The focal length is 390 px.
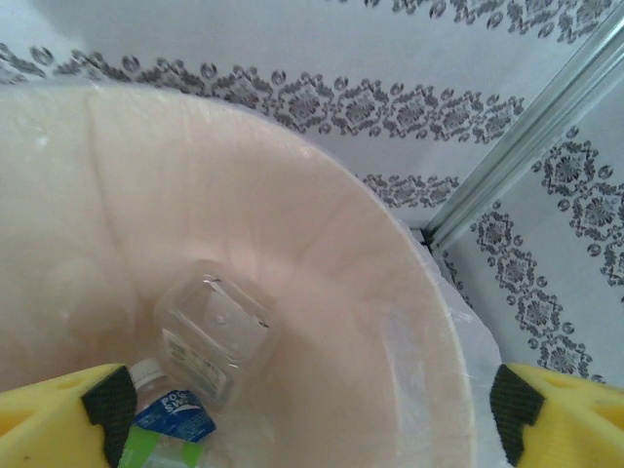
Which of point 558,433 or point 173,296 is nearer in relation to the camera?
point 558,433

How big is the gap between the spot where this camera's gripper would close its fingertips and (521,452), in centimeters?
4.8

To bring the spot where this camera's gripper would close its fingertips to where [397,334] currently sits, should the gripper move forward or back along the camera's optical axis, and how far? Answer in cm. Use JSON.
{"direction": "forward", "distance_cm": 9.6}

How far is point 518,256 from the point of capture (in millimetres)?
494

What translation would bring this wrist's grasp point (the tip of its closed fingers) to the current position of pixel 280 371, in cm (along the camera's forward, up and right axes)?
(23.4, -7.9, -2.8)

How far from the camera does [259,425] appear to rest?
351 mm

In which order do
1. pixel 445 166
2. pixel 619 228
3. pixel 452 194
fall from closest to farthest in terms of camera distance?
pixel 619 228 → pixel 445 166 → pixel 452 194

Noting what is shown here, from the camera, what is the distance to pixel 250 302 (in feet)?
0.978

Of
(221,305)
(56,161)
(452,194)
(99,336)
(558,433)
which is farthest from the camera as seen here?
(452,194)

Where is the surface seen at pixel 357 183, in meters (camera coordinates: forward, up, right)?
(0.192, 0.027, 0.022)

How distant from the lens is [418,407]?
162mm

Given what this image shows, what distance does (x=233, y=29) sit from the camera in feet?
0.957

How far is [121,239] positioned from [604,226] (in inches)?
17.73

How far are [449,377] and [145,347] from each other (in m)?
0.296

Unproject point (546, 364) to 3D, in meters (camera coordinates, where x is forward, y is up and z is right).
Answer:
(0.462, -0.153, 0.285)

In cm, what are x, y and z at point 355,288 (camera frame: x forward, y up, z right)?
(22.0, -2.9, 2.5)

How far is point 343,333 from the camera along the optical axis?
0.243 m

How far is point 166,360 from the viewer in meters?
0.344

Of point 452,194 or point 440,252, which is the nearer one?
point 452,194

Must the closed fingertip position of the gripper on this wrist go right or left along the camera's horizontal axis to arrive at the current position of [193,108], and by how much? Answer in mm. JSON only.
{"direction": "left", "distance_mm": 62}

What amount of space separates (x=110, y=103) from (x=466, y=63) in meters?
0.321

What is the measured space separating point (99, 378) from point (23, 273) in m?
0.205

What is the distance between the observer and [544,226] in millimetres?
455

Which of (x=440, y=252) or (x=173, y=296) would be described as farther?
(x=440, y=252)

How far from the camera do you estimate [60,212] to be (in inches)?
8.70

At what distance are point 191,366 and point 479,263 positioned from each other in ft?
1.412

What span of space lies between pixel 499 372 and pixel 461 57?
348mm
